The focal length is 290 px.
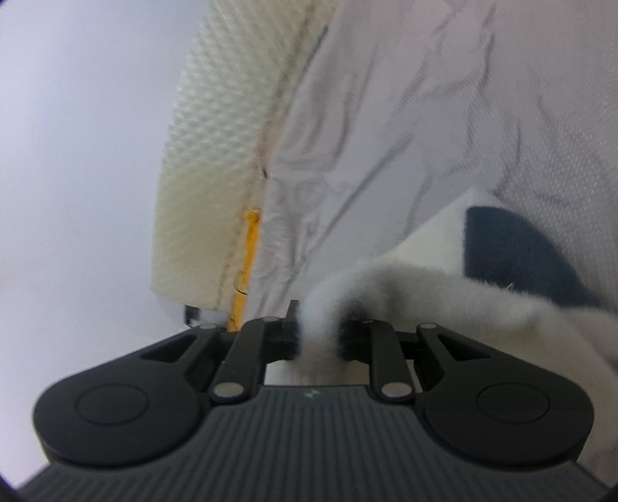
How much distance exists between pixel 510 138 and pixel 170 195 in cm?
113.6

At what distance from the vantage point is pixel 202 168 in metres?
1.012

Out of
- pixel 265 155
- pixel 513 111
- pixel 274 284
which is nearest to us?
pixel 513 111

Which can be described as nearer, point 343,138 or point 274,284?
point 343,138

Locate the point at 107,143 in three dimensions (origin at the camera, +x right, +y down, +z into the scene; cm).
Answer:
(-90.7, -41.6, 96.3)

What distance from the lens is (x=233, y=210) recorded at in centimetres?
110.6

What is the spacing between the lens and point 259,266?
873 mm

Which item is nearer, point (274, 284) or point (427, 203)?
point (427, 203)

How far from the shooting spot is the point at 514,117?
0.226 metres

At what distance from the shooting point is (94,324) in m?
1.401

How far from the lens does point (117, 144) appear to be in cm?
97.5

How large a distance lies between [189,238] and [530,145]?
3.947 ft

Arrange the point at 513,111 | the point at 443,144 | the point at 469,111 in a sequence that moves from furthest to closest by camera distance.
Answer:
the point at 443,144 > the point at 469,111 > the point at 513,111

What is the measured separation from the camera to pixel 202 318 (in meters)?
1.517

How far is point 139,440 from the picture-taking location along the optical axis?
0.116 ft

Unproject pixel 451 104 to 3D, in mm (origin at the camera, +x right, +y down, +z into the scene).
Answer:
(184, -180, 323)

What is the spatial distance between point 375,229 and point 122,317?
1.697 metres

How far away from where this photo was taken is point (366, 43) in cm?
55.7

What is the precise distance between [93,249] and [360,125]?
4.735 feet

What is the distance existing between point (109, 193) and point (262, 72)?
88.1 centimetres

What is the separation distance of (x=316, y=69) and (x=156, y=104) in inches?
28.21

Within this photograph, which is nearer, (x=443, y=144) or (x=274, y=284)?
(x=443, y=144)

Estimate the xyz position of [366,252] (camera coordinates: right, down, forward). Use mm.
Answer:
(84, 22, 462)
